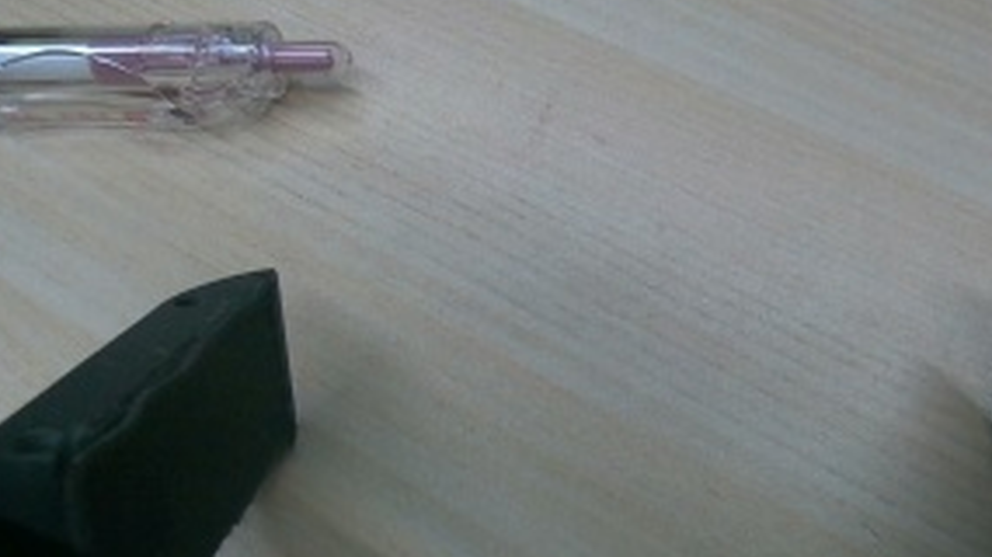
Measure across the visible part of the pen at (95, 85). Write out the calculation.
Actual span ≈ 1.4 cm
Opposite edges: (95, 29), (95, 123)
Span in pixels = 123 - 29 = 94 px
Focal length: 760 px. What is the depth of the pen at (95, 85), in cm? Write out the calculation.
Depth = focal length * actual span / span in pixels = 760 * 1.4 / 94 = 11.3 cm
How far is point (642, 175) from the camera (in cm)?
11.5
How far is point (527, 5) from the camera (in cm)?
13.1
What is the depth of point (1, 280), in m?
0.11
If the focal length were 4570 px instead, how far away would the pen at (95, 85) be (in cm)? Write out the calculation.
Depth = focal length * actual span / span in pixels = 4570 * 1.4 / 94 = 68.1 cm
